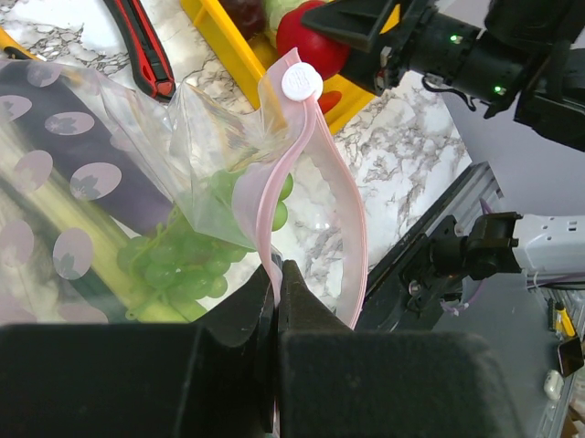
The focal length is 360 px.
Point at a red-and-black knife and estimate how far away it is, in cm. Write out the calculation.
Pixel: (149, 61)
Edge pixels: (129, 53), (159, 42)
Size in the image = sqrt((159 - 129)**2 + (53 - 42)**2) = 32 px
Real size ~ 3.4 cm
Distance from the camera = focal length * real size / size in the image = 360 * 3.4 / 32 = 38.2 cm
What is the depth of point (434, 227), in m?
0.638
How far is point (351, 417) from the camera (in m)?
0.028
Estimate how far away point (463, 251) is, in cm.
54.9
